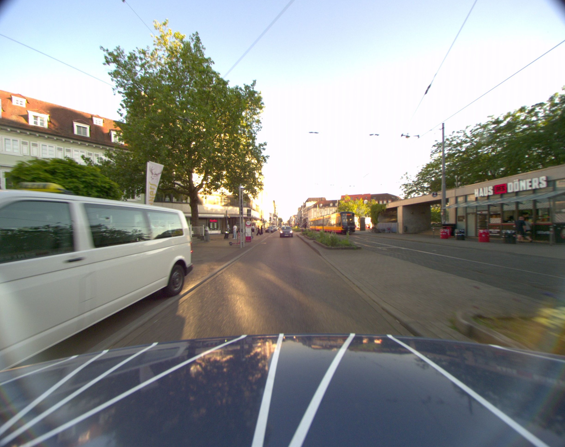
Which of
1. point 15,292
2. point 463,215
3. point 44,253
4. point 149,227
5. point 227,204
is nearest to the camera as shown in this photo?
point 15,292

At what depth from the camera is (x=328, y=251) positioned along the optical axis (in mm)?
11420

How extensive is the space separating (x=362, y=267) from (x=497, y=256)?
7.04m

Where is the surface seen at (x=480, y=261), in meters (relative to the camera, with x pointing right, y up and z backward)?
(7.72, -1.51, -8.20)

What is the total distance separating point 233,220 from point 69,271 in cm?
4503

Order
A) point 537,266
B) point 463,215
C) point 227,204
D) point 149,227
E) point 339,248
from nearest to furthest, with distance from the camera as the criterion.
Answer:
point 149,227 < point 537,266 < point 339,248 < point 463,215 < point 227,204

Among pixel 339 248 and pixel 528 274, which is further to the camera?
pixel 339 248

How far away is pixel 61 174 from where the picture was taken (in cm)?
754

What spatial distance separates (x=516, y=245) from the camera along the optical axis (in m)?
13.1

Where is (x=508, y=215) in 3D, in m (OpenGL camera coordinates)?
(18.46, 0.66, -17.26)

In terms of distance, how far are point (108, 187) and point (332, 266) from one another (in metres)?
9.39

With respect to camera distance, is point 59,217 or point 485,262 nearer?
point 59,217

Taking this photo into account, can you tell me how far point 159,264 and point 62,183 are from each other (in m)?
6.87

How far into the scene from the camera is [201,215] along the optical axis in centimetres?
3293

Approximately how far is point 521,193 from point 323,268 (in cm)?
1717

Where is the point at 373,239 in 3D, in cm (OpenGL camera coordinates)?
(875, -158, -2015)

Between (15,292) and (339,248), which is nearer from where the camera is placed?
(15,292)

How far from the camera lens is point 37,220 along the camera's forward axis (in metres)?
2.22

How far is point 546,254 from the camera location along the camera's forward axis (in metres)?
9.51

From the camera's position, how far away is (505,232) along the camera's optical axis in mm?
13313

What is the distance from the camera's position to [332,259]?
381 inches

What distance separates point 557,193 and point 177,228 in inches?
807

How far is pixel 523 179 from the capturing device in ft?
48.1
